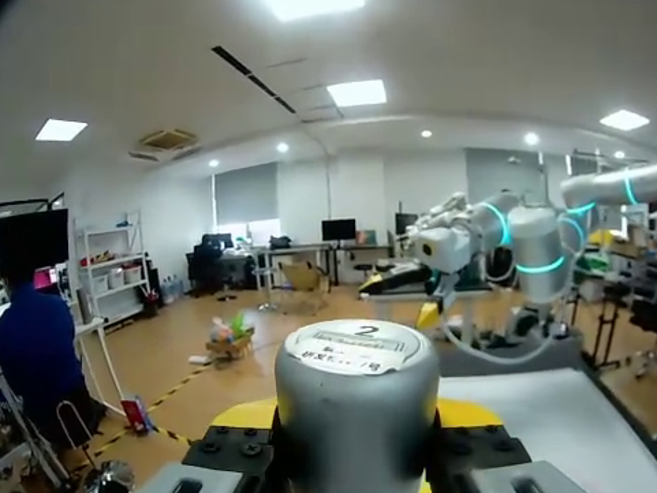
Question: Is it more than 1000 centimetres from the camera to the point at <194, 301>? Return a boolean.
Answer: false

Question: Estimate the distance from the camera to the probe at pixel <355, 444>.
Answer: 6 centimetres

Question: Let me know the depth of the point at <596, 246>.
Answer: 308 centimetres

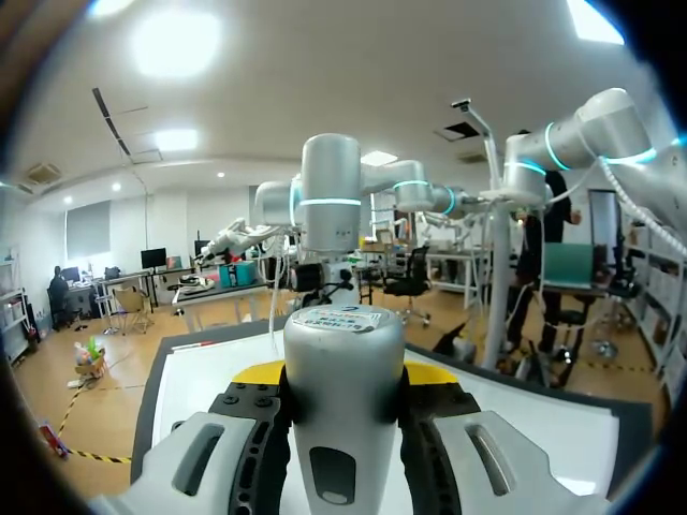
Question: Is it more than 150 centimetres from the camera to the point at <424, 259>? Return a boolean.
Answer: true

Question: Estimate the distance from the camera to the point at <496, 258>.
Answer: 91 centimetres

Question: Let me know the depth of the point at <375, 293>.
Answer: 417 centimetres

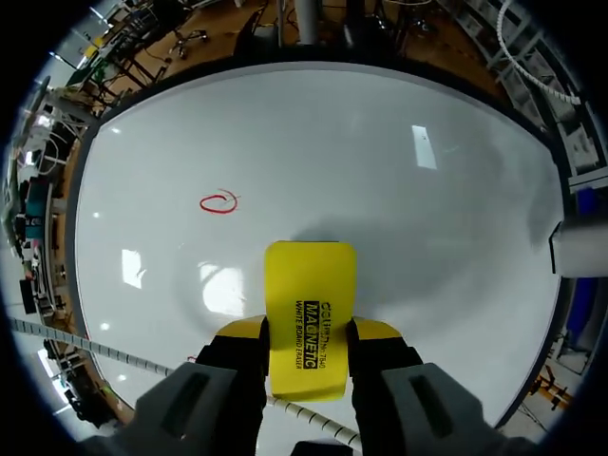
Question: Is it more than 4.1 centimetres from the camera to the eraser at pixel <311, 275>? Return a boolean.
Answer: true

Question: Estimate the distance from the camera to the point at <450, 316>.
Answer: 13 centimetres

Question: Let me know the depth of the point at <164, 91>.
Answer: 17 centimetres

